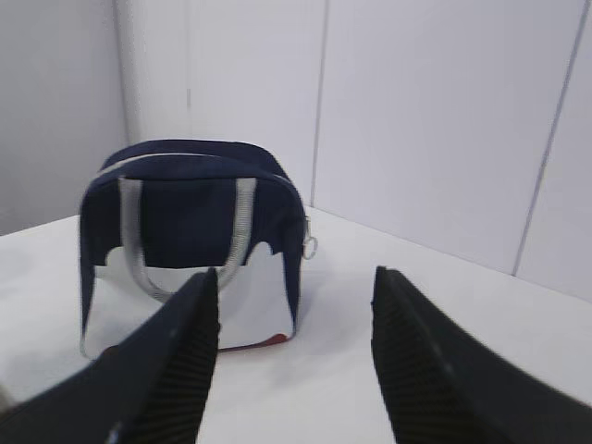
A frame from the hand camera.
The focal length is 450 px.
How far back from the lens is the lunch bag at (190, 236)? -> Approximately 17.7 in.
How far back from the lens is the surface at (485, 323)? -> Approximately 22.9 in.
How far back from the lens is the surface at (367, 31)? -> Approximately 30.3 in.
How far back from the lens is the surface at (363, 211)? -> Approximately 34.1 in.
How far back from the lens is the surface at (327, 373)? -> Approximately 19.5 in.
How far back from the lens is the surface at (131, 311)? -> Approximately 18.5 in.
